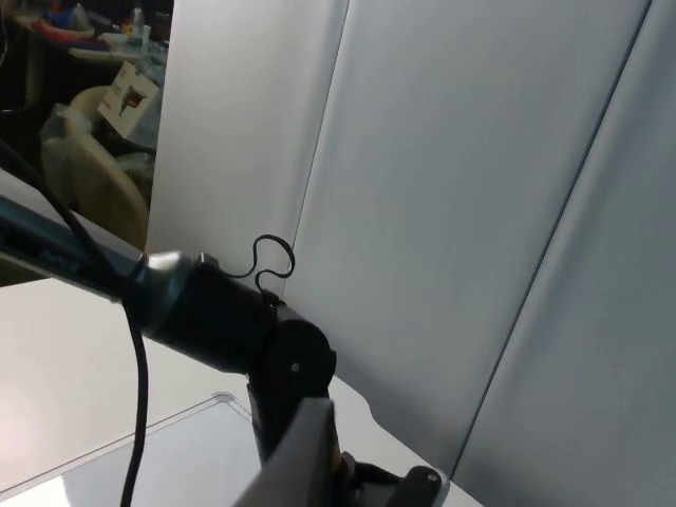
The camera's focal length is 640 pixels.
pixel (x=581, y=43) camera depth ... 70.4 centimeters.
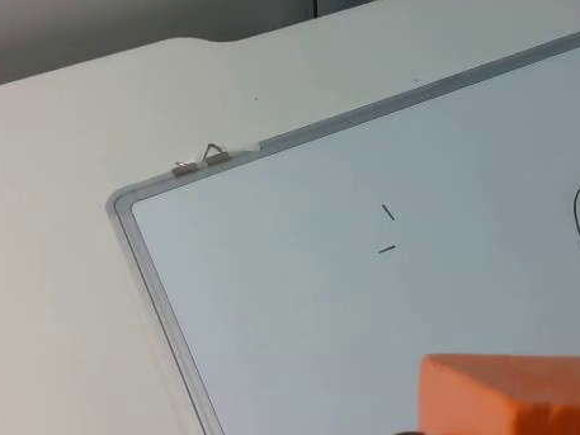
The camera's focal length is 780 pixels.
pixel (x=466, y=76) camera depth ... 65.8 centimeters.
